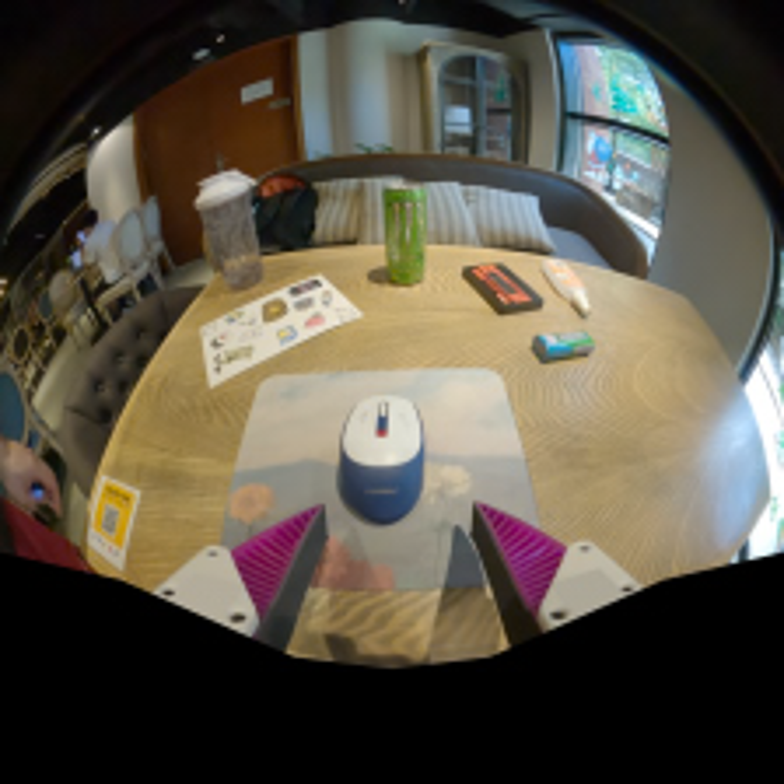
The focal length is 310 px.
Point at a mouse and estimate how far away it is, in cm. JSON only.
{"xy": [383, 442], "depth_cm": 22.1}
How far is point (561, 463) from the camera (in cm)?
24.2
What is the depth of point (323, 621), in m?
0.169
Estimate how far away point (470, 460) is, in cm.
25.0
